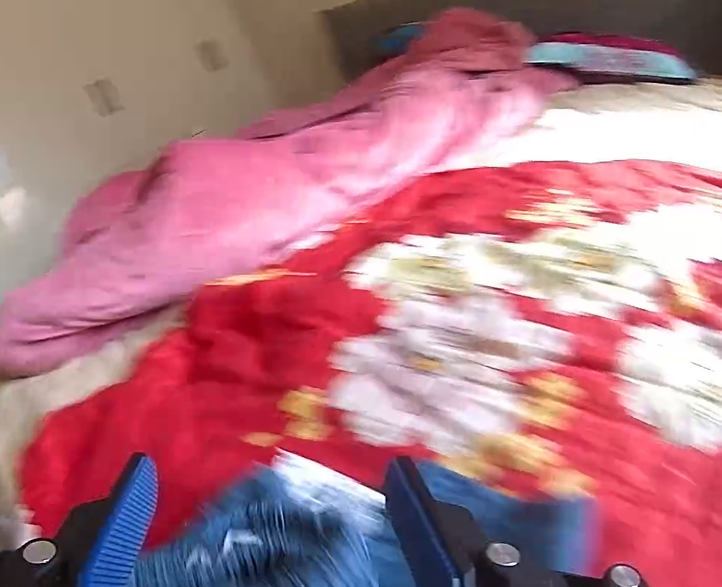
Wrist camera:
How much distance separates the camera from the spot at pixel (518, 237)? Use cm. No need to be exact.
It's 45 cm away.

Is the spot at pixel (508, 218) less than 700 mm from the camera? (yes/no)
Yes

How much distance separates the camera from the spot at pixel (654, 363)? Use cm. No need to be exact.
About 25 cm from the camera.

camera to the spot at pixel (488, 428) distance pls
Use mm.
Depth: 257 mm.

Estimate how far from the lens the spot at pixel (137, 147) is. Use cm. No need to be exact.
I'd estimate 224 cm.

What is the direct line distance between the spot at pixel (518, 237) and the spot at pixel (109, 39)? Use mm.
roughly 2607 mm

